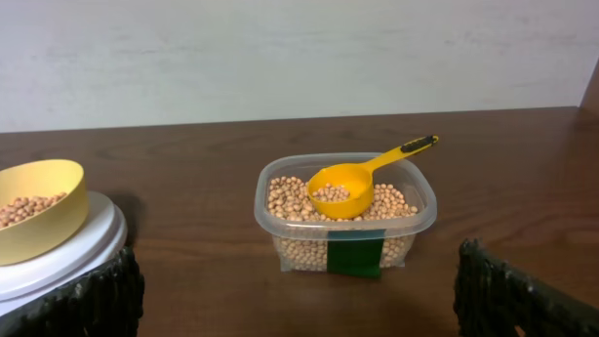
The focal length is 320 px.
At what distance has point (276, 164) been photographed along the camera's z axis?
1.096 feet

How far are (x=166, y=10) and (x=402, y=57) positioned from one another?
1.347ft

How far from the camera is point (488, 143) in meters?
0.503

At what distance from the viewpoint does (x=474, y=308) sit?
0.089 meters

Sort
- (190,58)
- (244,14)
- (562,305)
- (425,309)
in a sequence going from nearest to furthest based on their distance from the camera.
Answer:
1. (562,305)
2. (425,309)
3. (244,14)
4. (190,58)

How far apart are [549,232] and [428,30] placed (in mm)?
372

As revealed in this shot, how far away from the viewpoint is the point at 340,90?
1.950 feet

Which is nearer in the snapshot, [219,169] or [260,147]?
[219,169]

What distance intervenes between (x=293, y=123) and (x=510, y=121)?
390mm

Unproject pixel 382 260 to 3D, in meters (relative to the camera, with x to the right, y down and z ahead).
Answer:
(0.075, 0.083, 0.288)

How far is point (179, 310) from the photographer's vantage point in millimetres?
273

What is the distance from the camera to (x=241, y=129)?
0.592 metres

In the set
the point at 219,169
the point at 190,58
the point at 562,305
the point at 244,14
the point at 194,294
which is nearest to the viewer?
the point at 562,305

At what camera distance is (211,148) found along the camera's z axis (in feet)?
1.741

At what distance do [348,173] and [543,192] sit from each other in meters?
0.260

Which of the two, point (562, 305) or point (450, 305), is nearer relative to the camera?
point (562, 305)

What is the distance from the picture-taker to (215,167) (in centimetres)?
47.6

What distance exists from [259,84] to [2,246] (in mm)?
435

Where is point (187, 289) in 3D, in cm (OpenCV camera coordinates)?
(-10.4, 11.2, 29.0)

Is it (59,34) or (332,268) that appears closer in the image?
(332,268)

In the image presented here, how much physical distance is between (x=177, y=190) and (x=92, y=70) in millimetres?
322

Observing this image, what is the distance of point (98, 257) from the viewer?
29.4cm

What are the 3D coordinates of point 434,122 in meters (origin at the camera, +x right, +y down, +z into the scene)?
(0.245, -0.083, 0.577)
